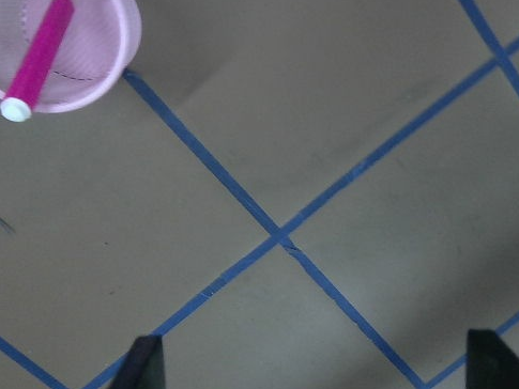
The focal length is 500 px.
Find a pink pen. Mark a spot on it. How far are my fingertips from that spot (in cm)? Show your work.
Where the fingertips would meet: pixel (311, 343), depth ≈ 16.0 cm
Pink pen: pixel (17, 106), depth ≈ 26.1 cm
Forward = object depth − fingertip depth = 26.1 − 16.0 = 10.1 cm
Right of the fingertips ≈ -14.7 cm
Down from the fingertips ≈ -8.8 cm
Straight-line distance = √(forward² + right² + down²) = √(10.1² + (-14.7)² + (-8.8)²) = 19.9 cm
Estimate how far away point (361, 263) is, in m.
0.452
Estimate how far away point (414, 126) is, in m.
0.419
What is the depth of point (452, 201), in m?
0.446
